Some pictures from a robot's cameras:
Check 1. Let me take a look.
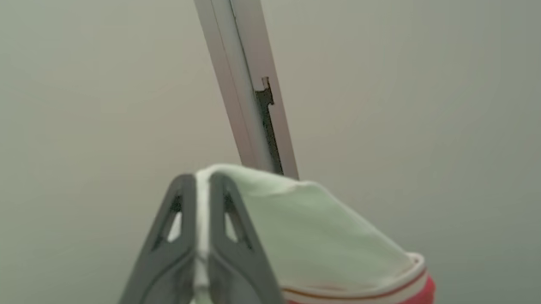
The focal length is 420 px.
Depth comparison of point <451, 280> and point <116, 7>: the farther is point <451, 280>.
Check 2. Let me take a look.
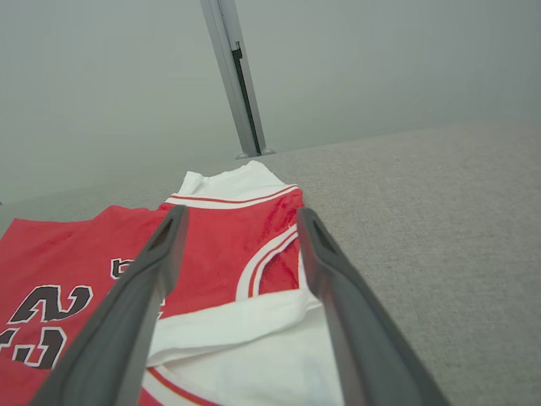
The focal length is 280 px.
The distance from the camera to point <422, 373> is 6 centimeters.
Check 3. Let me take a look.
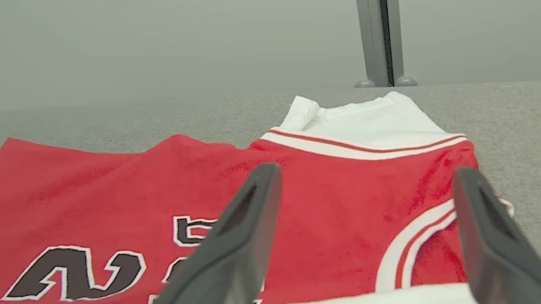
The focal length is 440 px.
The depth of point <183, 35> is 81 centimeters.
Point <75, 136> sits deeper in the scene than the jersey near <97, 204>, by 14 centimeters.
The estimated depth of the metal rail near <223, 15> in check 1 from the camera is 46 centimeters.
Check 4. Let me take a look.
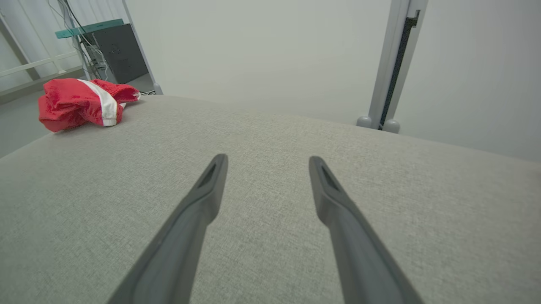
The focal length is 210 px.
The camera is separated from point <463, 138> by 49 centimeters.
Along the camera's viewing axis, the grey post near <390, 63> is 48 centimeters out.
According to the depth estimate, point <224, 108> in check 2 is 66 centimeters from the camera.
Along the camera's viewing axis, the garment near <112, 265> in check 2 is 26 centimeters out.
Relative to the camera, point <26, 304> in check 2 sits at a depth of 23 centimeters.
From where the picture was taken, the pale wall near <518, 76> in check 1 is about 44 centimeters away.
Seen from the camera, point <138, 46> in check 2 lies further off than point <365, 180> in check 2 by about 28 centimeters.
